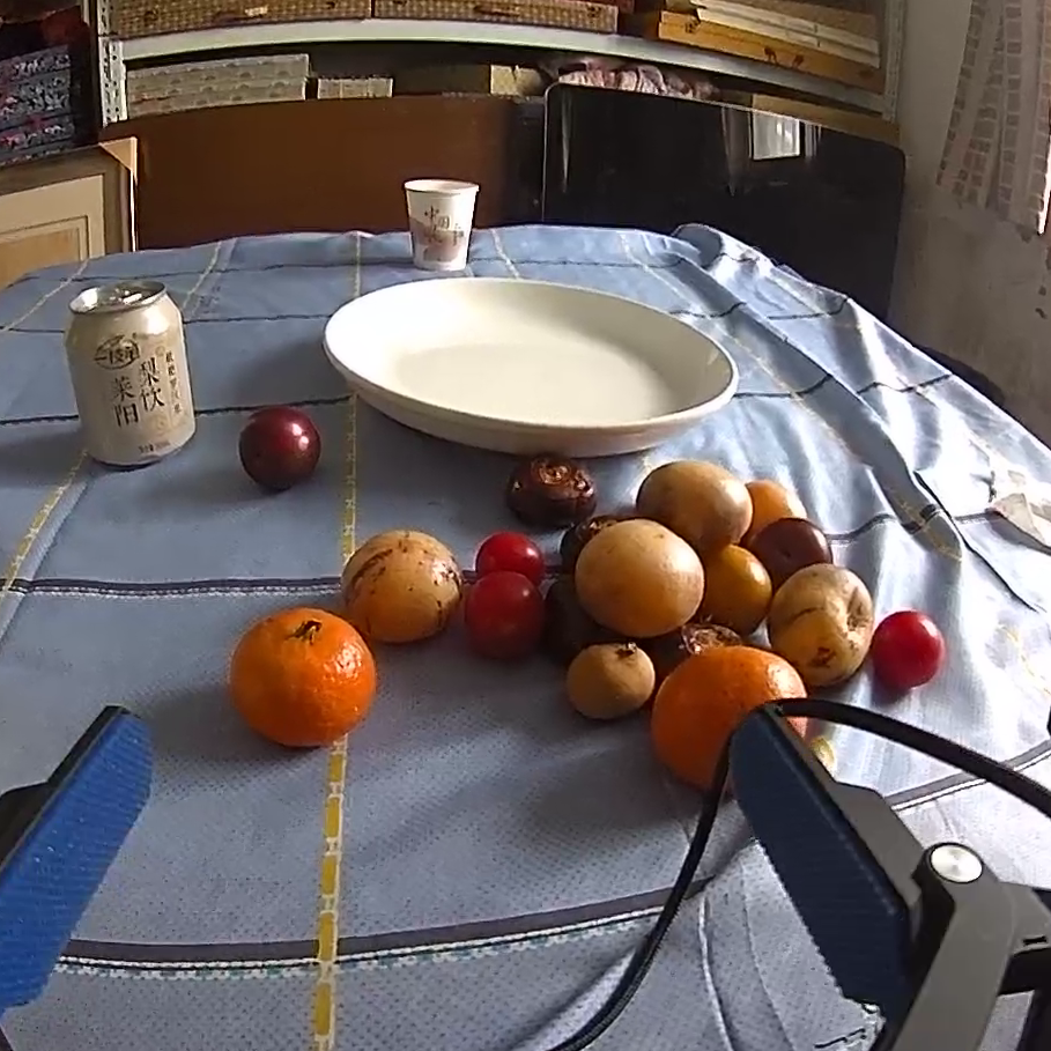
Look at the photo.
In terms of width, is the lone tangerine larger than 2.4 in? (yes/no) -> No.
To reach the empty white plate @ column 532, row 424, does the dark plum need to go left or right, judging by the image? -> right
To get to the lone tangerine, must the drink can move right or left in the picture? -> right
